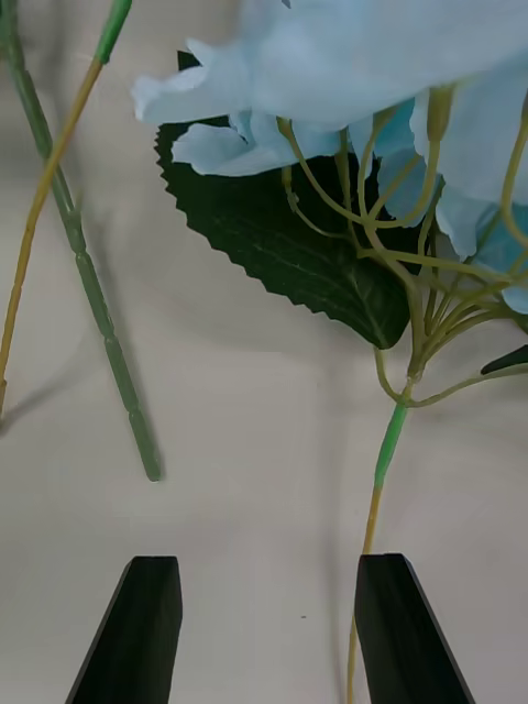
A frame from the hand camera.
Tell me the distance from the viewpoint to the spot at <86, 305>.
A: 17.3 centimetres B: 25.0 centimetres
A
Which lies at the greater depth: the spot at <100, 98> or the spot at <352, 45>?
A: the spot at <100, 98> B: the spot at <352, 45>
A
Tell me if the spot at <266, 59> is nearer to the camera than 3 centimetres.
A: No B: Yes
A
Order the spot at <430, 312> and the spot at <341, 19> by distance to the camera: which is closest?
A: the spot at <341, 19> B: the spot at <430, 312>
A
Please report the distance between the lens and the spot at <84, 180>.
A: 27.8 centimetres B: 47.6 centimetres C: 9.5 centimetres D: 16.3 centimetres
D
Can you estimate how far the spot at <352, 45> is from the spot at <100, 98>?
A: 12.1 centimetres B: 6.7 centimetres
A
